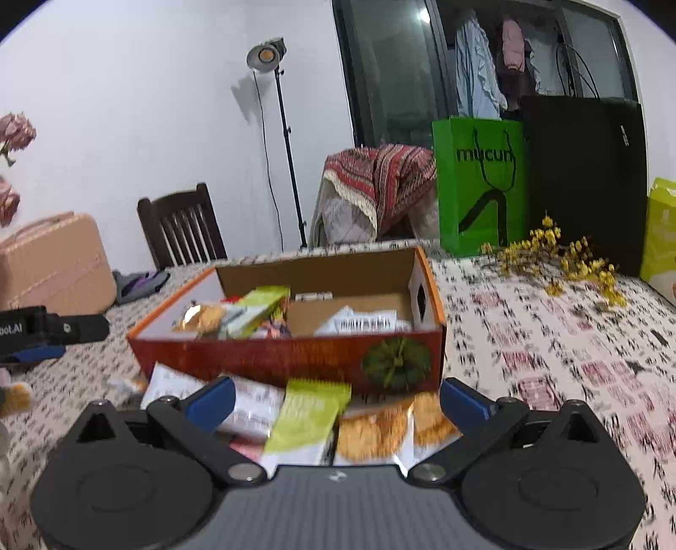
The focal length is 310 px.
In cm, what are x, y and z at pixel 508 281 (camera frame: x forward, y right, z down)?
(45.2, 27.0, -3.8)

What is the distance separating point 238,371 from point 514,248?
471 mm

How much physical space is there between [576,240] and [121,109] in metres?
1.332

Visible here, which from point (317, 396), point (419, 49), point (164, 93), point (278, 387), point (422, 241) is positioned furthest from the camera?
point (419, 49)

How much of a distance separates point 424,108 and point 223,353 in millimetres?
2087

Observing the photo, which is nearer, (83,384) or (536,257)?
(83,384)

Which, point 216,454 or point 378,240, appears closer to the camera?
point 216,454

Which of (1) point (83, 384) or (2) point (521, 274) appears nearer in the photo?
(1) point (83, 384)

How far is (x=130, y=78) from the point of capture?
2.339 ft

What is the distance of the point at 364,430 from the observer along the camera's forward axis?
214 millimetres

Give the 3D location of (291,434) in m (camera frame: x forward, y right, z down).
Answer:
(0.215, -0.035, 0.095)

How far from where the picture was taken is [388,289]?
18.34 inches

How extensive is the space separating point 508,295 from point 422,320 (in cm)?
18.3

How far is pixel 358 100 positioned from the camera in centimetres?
170.5

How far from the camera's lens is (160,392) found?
0.229m

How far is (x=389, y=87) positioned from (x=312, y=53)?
0.554 meters

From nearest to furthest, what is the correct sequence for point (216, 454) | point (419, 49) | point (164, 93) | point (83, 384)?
1. point (216, 454)
2. point (83, 384)
3. point (164, 93)
4. point (419, 49)

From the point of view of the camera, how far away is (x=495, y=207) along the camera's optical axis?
531 mm

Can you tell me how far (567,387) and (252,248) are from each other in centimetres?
170.2

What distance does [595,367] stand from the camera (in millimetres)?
243

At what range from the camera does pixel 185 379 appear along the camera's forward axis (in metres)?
0.254

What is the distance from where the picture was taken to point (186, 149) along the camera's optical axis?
1.116 meters

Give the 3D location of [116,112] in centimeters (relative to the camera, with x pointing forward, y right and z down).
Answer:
(70.1, -74.6, -64.4)
